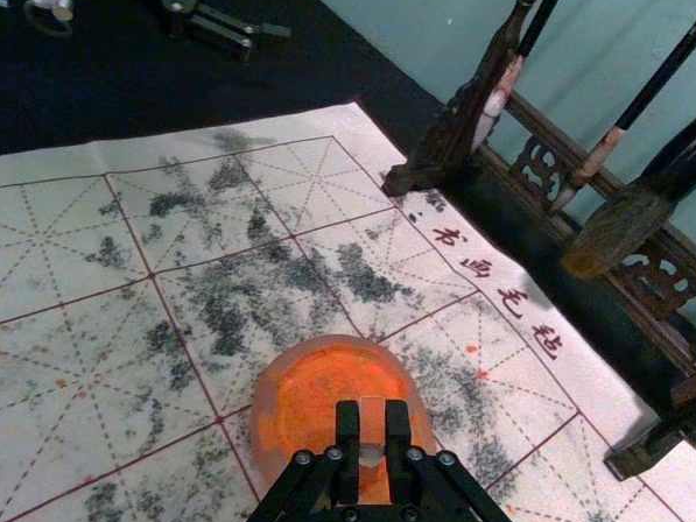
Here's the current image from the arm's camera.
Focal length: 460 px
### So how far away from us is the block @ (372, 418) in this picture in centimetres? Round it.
~15 cm

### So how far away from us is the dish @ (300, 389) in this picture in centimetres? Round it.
~24 cm

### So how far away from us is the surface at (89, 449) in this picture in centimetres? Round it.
~21 cm

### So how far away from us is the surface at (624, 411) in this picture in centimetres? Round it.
~29 cm

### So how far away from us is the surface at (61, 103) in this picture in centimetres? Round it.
~36 cm

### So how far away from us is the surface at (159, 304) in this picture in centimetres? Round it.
~27 cm

